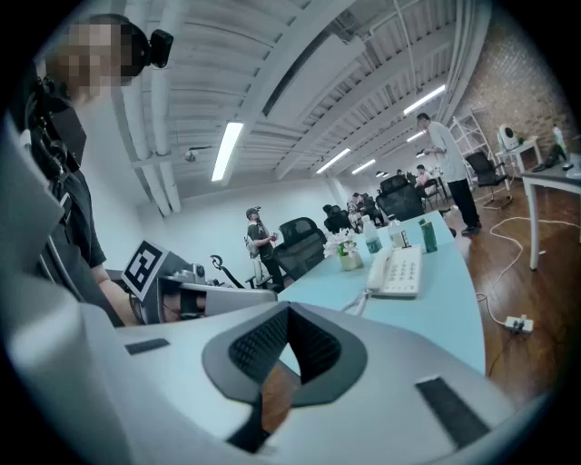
Prompt: Is point (192, 152) nearer to the point the photo was taken from than point (389, 260)? True or false?
Response: False

Prompt: please estimate depth for point (383, 159)
Answer in feet. Just the number.
Response: 13.8

Prompt: What's the length of the vector from point (252, 172) to point (227, 169) in feet? Just the number.
Response: 3.6

Prompt: At what distance from the camera does point (252, 172) appear in feet? Just the number.
Response: 11.3

Prompt: In the actual world, point (353, 294) is how far from point (383, 159) in feet? Just the number.
Response: 19.0

